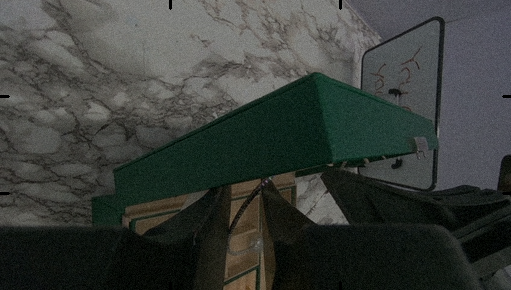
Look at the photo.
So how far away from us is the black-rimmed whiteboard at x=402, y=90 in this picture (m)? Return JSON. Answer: {"value_m": 0.500}
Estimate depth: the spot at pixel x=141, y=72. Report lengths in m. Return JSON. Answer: {"value_m": 0.253}
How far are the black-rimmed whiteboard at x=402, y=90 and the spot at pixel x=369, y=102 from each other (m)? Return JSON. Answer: {"value_m": 0.460}
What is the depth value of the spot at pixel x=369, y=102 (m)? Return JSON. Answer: {"value_m": 0.113}
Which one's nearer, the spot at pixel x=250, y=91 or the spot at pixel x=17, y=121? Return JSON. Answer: {"value": "spot at pixel x=17, y=121"}
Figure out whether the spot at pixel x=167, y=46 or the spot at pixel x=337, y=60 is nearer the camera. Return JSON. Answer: {"value": "spot at pixel x=167, y=46"}
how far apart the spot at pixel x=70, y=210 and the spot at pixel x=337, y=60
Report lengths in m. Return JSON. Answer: {"value_m": 0.550}
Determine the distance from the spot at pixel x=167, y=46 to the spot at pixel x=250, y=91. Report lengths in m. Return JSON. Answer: {"value_m": 0.132}
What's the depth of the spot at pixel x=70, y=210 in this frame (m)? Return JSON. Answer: {"value_m": 0.213}
